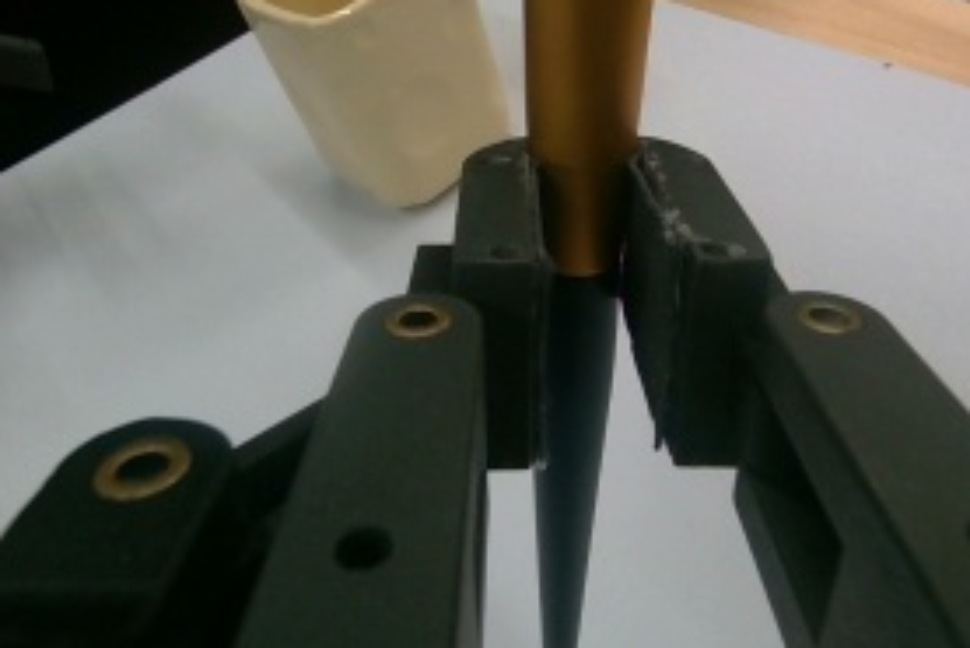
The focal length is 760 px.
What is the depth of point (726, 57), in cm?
41.0
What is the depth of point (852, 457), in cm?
5.6
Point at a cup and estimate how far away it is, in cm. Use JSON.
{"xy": [362, 5], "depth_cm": 30.0}
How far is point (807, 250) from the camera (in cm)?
30.3
